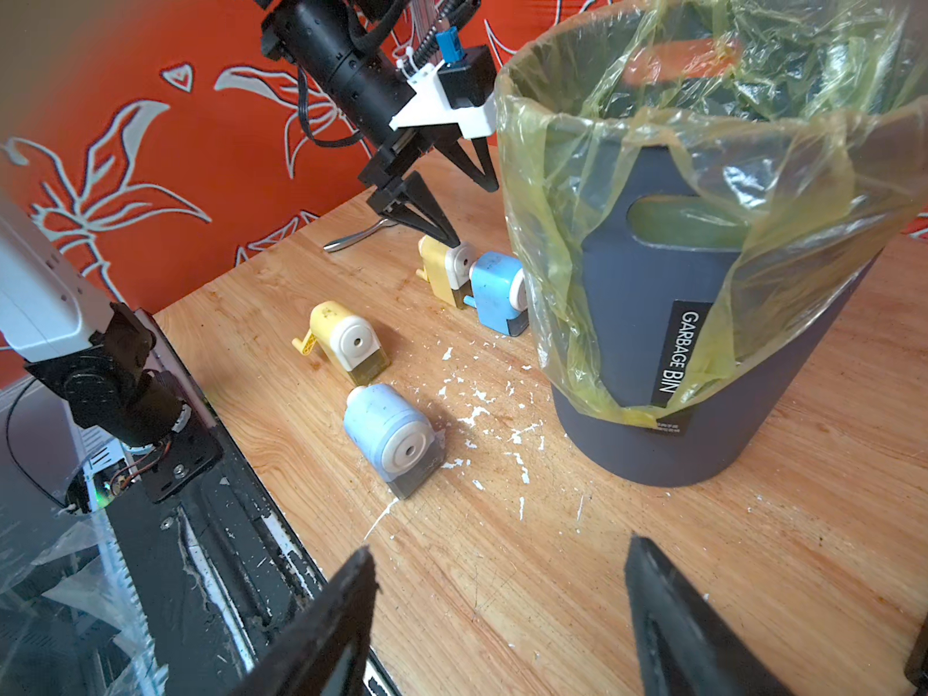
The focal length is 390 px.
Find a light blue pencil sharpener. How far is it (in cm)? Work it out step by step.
Position in the image: (496, 298)
Edge pixels: (492, 329), (507, 256)
Size in the image = √((507 - 492)² + (329 - 256)²) = 75 px
True size ≈ 8.9 cm
Distance = focal length · true size / size in the image = 390 · 8.9 / 75 = 46.3 cm
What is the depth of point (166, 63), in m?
0.570
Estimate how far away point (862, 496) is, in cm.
31.4
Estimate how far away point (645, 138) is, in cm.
13.1
